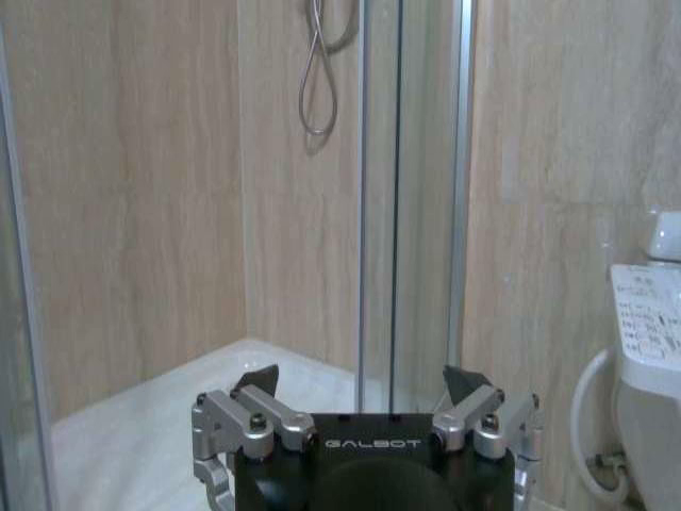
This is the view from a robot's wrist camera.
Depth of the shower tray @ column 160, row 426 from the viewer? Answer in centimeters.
The depth is 97 centimeters.
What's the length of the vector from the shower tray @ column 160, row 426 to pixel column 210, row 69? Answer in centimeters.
Best guess: 88 centimeters.
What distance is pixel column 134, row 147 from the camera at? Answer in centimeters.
I'd estimate 102 centimeters.
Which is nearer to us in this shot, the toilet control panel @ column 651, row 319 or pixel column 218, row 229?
Closer: the toilet control panel @ column 651, row 319
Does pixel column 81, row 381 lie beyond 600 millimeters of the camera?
yes
